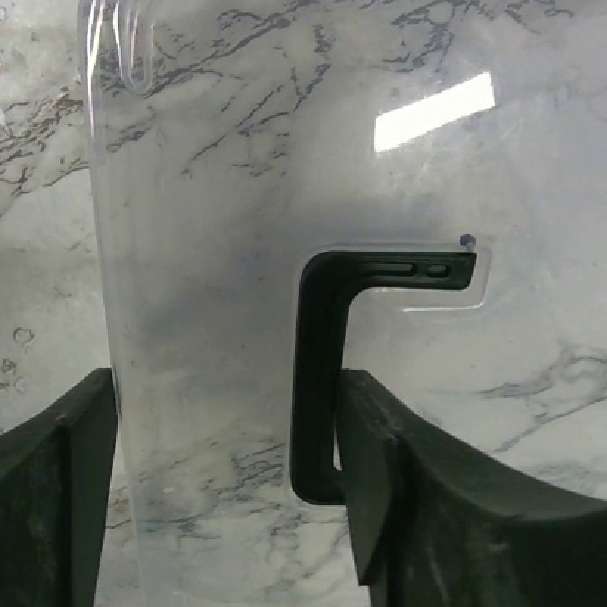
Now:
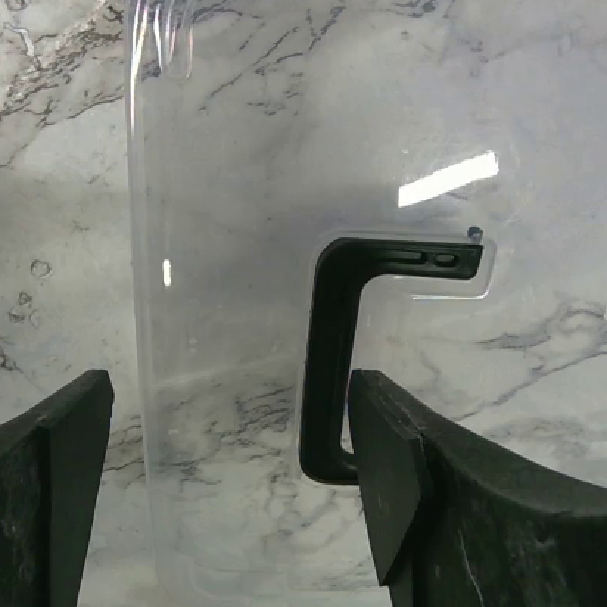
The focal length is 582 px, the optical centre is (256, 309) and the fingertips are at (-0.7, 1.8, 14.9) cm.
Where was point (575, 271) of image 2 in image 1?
[577, 317]
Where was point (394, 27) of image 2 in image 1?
[382, 83]
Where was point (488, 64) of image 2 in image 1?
[483, 117]
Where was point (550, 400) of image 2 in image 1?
[554, 445]
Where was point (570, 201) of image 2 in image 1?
[571, 249]
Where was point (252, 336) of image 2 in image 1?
[246, 394]
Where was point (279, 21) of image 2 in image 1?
[262, 81]
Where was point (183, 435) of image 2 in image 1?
[179, 493]
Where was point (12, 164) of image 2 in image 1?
out of view
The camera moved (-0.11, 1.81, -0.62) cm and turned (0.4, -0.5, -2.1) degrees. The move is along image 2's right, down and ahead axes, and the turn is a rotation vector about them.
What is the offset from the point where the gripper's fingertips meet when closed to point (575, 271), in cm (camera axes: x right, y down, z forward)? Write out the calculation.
Same point in image 1: (577, 317)
Lens distortion: small
Corrected for the turn = (577, 317) rotated by (-0.4, 0.5, 2.1) degrees = (583, 333)
Disparity in y = 333 - 271 = 62 px
Pixels from centre = 333 - 309 = 24 px
Depth = (focal length · move down - pixels from centre · move ahead) / disparity = (582 · 1.81 - 24 · (-0.62)) / 62 = (1053.42 - (-14.88)) / 62 = 1068.3 / 62 = 17.2 cm
Right of the camera = (x - centre x) · depth / focal length = (575 - 256) · 17.2 / 582 = 9.4 cm
Down from the camera = (y - centre y) · depth / focal length = (271 - 309) · 17.2 / 582 = -1.1 cm
From the fingertips = (right, down, depth) - fingertips = (9.4, -1.1, 17.2) - (-0.7, 1.8, 14.9) = (10.1, -2.9, 2.3) cm
Between the fingers? no
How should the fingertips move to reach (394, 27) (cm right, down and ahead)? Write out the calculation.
Same point in image 1: (382, 83)
Lens distortion: small
Corrected for the turn = (382, 83) rotated by (-0.4, 0.5, 2.1) degrees = (395, 92)
Disparity in y = 92 - 27 = 65 px
Pixels from centre = 92 - 309 = -217 px
Depth = (focal length · move down - pixels from centre · move ahead) / disparity = (582 · 1.81 - (-217) · (-0.62)) / 65 = (1053.42 - 134.54) / 65 = 918.88 / 65 = 14.1 cm
Right of the camera = (x - centre x) · depth / focal length = (394 - 256) · 14.1 / 582 = 3.3 cm
Down from the camera = (y - centre y) · depth / focal length = (27 - 309) · 14.1 / 582 = -6.8 cm
From the fingertips = (right, down, depth) - fingertips = (3.3, -6.8, 14.1) - (-0.7, 1.8, 14.9) = (4.0, -8.6, -0.8) cm
Between the fingers? no
